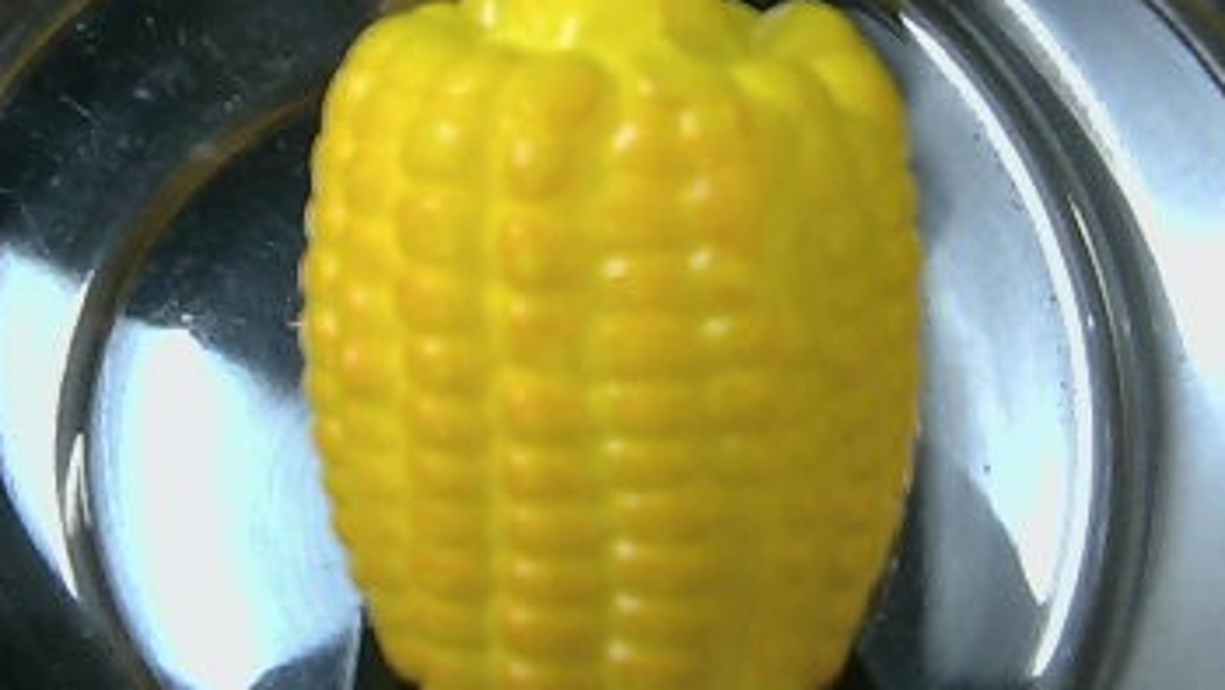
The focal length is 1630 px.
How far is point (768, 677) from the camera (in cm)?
12.5
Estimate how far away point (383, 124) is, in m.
0.120
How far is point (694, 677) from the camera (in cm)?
12.1
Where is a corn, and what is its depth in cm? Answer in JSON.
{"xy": [614, 257], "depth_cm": 11.2}
